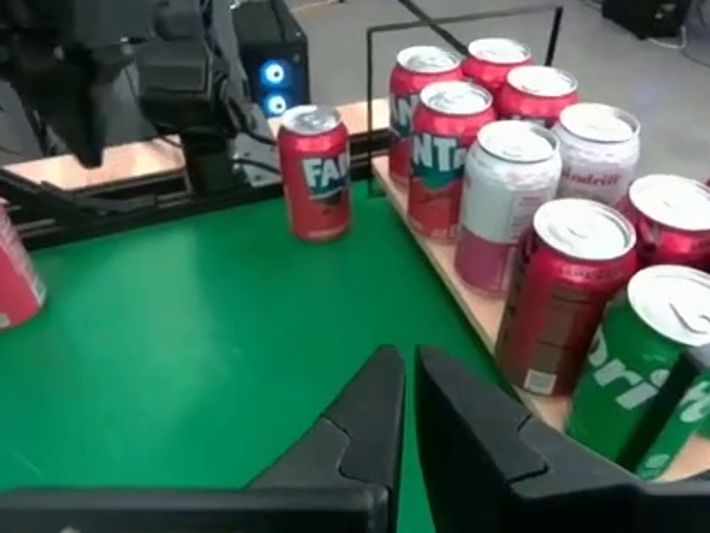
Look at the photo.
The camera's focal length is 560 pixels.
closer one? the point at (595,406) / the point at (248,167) Pretty sure it's the point at (595,406).
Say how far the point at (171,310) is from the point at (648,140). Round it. roughly 92 inches
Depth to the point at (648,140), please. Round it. Approximately 90 inches.
